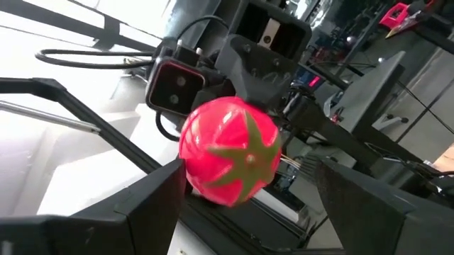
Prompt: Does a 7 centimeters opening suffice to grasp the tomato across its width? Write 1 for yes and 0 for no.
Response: 1

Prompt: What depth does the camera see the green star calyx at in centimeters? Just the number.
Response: 10.1

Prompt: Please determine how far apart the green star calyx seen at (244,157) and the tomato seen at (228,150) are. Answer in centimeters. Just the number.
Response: 0.8

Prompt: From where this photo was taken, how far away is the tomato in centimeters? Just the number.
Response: 10.0

